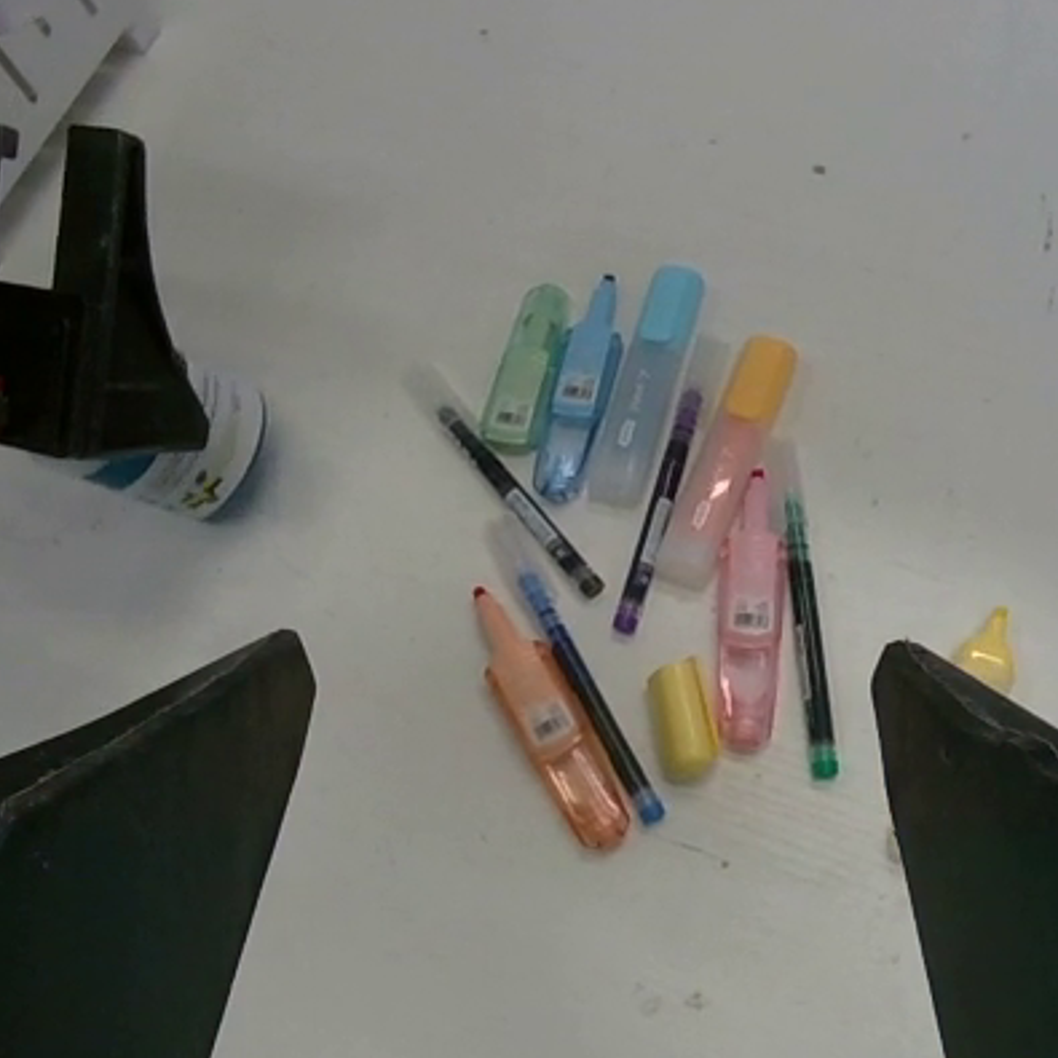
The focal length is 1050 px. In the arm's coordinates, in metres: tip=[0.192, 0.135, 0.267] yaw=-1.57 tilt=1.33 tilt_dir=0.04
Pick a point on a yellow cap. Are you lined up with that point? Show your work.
Yellow cap: pixel (689, 743)
Going straight down, the gripper lands at: (699, 900)
Offset right in the picture ≈ -0.002 m
Offset up in the picture ≈ 0.052 m
Picture right, in the arm's axes = (cos(yaw), sin(yaw)) = (cos(-1.57), sin(-1.57)) = (0.001, -1.000)
Picture up, in the arm's axes = (-sin(yaw), cos(yaw)) = (1.000, 0.001)
Move = offset right × picture right + offset up × picture up = -0.002 × (0.001, -1.000) + 0.052 × (1.000, 0.001) = (0.052, 0.002) m
Target = tip + move = (0.192, 0.135) + (0.052, 0.002) = (0.244, 0.137) m
Distance to move = √(0.052² + 0.002²) = 0.052 m
Lined up (within 0.02 m)? 0.052 ≥ 0.02, so no
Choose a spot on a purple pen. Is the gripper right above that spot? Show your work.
Purple pen: pixel (705, 360)
Going straight down, the gripper lands at: (699, 900)
Offset right in the picture ≈ 0.006 m
Offset up in the picture ≈ 0.230 m
Picture right, in the arm's axes = (cos(yaw), sin(yaw)) = (cos(-1.57), sin(-1.57)) = (0.001, -1.000)
Picture up, in the arm's axes = (-sin(yaw), cos(yaw)) = (1.000, 0.001)
Move = offset right × picture right + offset up × picture up = 0.006 × (0.001, -1.000) + 0.230 × (1.000, 0.001) = (0.230, -0.006) m
Target = tip + move = (0.192, 0.135) + (0.230, -0.006) = (0.422, 0.129) m
Distance to move = √(0.230² + (-0.006)²) = 0.230 m
Lined up (within 0.02 m)? 0.230 ≥ 0.02, so no
